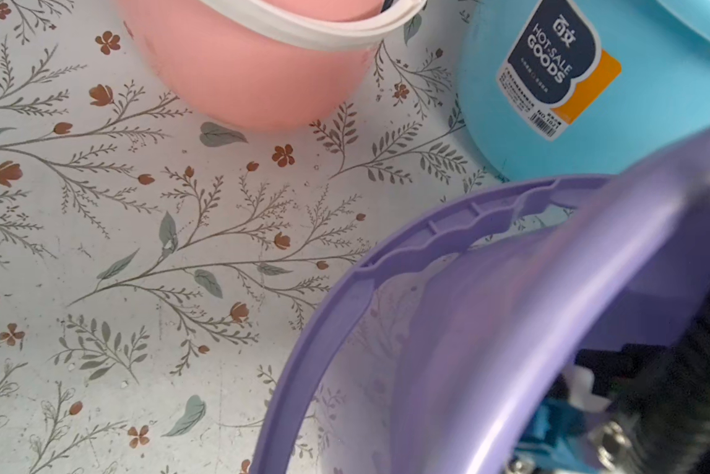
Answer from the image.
Side to side, the width of the navy sticker at (556, 48) is about 44 millimetres.
The navy sticker at (556, 48) has a depth from the camera of 209 millimetres.
